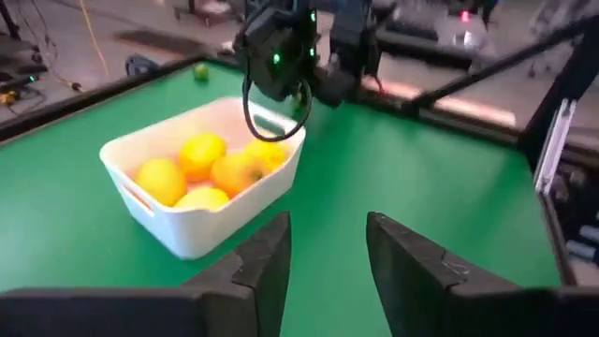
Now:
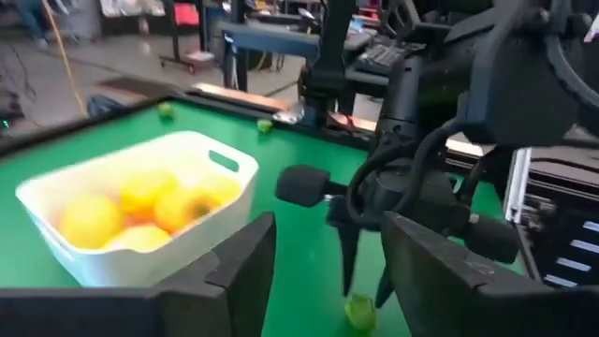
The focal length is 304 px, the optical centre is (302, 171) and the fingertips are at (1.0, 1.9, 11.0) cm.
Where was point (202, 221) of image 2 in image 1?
[256, 186]
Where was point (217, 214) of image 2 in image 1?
[268, 180]
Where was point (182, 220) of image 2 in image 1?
[240, 182]
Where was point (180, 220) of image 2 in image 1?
[237, 182]
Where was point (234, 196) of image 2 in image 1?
[283, 161]
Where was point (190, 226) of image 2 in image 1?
[246, 189]
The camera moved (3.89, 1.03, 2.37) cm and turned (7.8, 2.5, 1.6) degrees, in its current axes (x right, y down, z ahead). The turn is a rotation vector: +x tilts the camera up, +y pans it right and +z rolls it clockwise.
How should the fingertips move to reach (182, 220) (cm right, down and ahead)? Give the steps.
In image 1: (240, 182)
Lens distortion: small
Corrected for the turn = (240, 182) rotated by (-7.8, -2.5, -1.6) degrees = (226, 226)
Parallax in x = 226 - 182 = 44 px
Pixels from centre = 226 - 302 = -76 px
Depth = (focal length · move right - pixels from centre · move ahead) / parallax = (304 · 3.89 - (-76) · 2.37) / 44 = (1182.56 - (-180.12)) / 44 = 1362.68 / 44 = 31.0 cm
Right of the camera = (x - centre x) · depth / focal length = (182 - 302) · 31.0 / 304 = -12.2 cm
Down from the camera = (y - centre y) · depth / focal length = (220 - 171) · 31.0 / 304 = 5.0 cm
Offset = (right, down, depth) - fingertips = (-12.2, 5.0, 31.0) - (1.0, 1.9, 11.0) = (-13.2, 3.1, 20.0) cm
Would the fingertips close on that exact spot? no
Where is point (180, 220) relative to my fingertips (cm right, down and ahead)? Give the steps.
In image 1: (237, 182)
Lens distortion: small
Corrected for the turn = (237, 182) rotated by (-7.8, -2.5, -1.6) degrees = (223, 226)
Parallax in x = 223 - 180 = 43 px
Pixels from centre = 223 - 302 = -79 px
Depth = (focal length · move right - pixels from centre · move ahead) / parallax = (304 · 3.89 - (-79) · 2.37) / 43 = (1182.56 - (-187.23)) / 43 = 1369.79 / 43 = 31.9 cm
Right of the camera = (x - centre x) · depth / focal length = (180 - 302) · 31.9 / 304 = -12.8 cm
Down from the camera = (y - centre y) · depth / focal length = (220 - 171) · 31.9 / 304 = 5.1 cm
Offset = (right, down, depth) - fingertips = (-12.8, 5.1, 31.9) - (1.0, 1.9, 11.0) = (-13.8, 3.2, 20.9) cm
Would the fingertips close on that exact spot? no
